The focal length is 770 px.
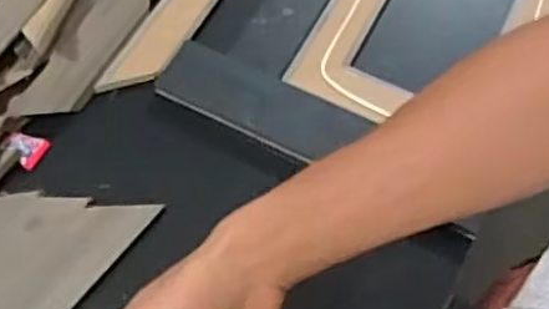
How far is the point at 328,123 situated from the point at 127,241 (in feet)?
0.598

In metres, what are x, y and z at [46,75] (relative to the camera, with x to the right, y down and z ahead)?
(-0.185, -0.064, 0.620)

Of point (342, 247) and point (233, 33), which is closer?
point (342, 247)

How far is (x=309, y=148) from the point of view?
61.8 cm

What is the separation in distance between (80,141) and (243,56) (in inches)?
5.99

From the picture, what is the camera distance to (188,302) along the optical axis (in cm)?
42.0

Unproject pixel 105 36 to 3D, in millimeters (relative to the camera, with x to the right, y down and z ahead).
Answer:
(-144, -100, 649)

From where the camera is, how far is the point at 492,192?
424 mm

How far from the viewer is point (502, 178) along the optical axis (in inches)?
16.54

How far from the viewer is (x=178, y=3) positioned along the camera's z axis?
0.679 meters

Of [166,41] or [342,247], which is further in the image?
[166,41]

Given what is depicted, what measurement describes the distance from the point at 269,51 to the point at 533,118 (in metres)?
0.289

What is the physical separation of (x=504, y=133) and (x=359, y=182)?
0.082 meters

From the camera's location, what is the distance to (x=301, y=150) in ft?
2.028

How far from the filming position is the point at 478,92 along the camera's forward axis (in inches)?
16.31

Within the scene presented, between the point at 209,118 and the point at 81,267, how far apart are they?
0.157 meters

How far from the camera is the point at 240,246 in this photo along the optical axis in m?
0.431

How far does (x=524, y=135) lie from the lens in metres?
0.413

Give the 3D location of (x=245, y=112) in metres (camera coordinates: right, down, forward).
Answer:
(-0.024, -0.035, 0.632)
